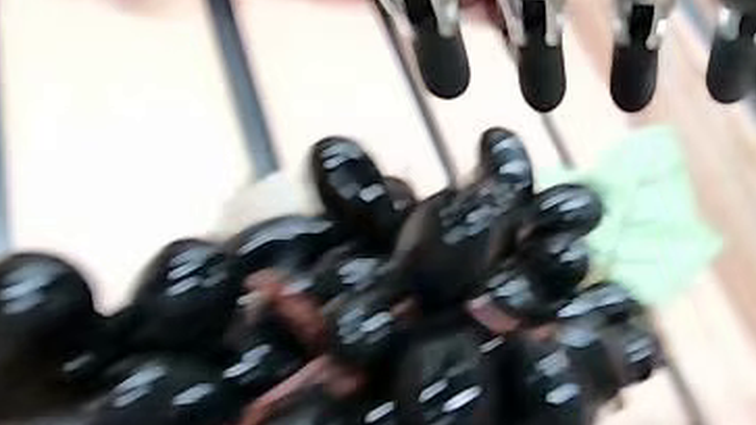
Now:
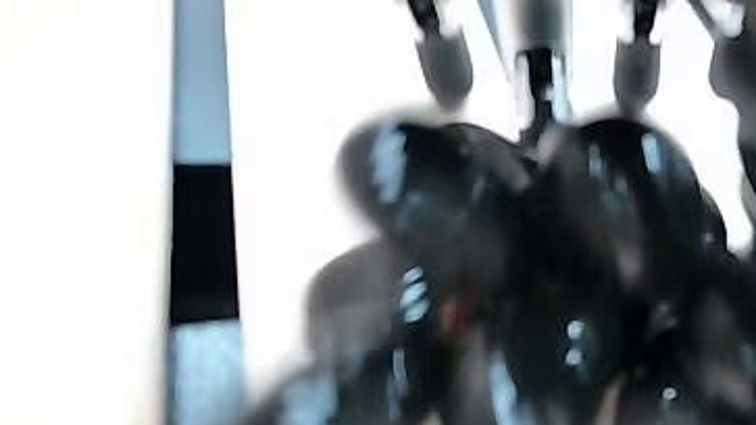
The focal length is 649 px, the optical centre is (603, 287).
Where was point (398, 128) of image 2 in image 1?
moved
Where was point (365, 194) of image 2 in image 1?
moved
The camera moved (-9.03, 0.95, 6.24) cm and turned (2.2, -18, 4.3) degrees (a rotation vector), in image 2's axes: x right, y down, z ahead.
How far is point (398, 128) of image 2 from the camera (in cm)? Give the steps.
Same point in image 1: it moved, so can't triangulate
Depth ≈ 10.6 cm
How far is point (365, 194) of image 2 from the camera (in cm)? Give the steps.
Same point in image 1: it moved, so can't triangulate
Depth ≈ 10.4 cm
